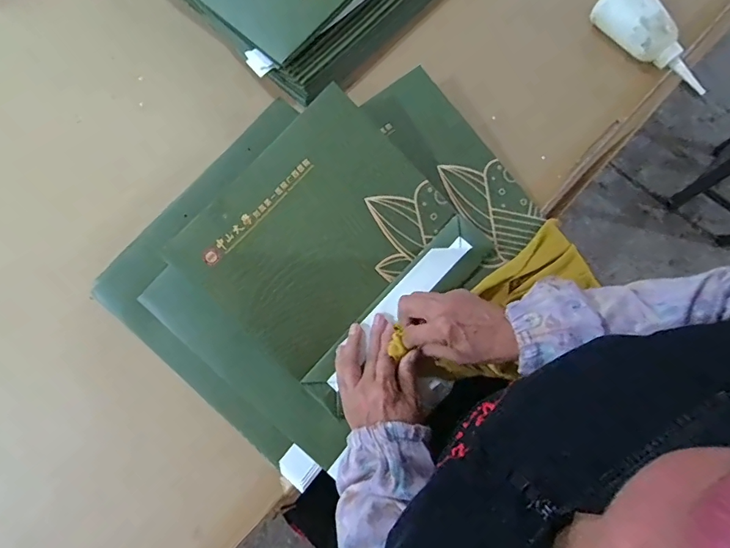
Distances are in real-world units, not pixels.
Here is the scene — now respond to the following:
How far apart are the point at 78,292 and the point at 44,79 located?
31.2 centimetres

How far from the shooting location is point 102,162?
1.979ft

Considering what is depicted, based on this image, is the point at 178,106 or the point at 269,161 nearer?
the point at 269,161

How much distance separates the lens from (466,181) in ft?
1.77

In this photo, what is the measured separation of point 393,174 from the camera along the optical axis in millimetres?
524

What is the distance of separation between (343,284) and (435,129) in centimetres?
22.1

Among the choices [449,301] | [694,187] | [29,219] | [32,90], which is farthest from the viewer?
[694,187]

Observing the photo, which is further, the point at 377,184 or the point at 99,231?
the point at 99,231

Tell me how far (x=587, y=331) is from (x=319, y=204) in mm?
313

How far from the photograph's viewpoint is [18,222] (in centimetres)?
54.9

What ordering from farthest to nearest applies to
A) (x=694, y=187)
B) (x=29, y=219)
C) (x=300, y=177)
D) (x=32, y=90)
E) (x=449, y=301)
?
(x=694, y=187) > (x=32, y=90) > (x=29, y=219) > (x=300, y=177) > (x=449, y=301)

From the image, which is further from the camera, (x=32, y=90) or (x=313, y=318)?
(x=32, y=90)

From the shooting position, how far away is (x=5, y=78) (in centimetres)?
63.3

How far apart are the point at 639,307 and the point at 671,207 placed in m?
1.16

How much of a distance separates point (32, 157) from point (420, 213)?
1.652 feet

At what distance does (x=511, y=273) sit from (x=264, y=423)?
32.4 cm

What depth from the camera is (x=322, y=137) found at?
20.05 inches

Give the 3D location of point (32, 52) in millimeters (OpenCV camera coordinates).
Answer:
(-483, -322, 649)

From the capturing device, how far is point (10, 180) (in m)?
0.56

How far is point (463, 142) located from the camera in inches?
21.56

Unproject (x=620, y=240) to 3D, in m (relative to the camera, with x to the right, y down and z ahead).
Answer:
(0.736, -0.098, 1.288)

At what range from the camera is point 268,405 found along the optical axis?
19.47 inches

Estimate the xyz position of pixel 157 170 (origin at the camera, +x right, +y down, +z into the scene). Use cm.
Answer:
(-29.2, -14.6, 62.9)
